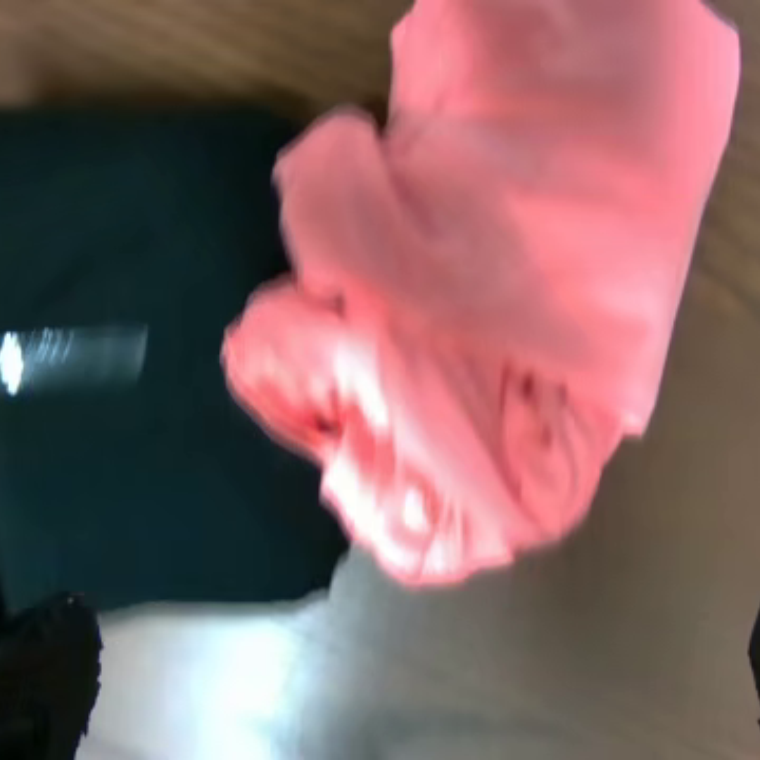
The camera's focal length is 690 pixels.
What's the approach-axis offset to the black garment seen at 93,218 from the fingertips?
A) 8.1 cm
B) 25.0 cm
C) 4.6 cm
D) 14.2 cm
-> D
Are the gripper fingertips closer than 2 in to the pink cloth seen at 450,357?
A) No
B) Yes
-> A
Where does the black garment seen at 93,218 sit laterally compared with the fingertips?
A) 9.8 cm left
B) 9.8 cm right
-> A
